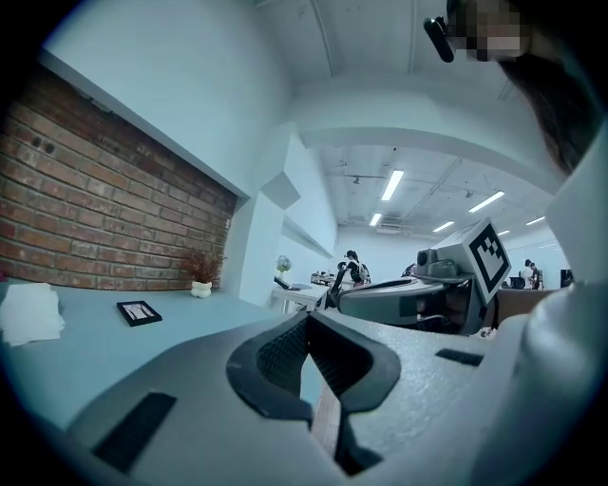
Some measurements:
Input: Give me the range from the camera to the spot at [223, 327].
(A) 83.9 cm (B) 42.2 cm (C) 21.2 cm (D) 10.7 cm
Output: B
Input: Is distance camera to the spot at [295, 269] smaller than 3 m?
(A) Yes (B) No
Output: A
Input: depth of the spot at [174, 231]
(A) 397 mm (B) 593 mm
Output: B
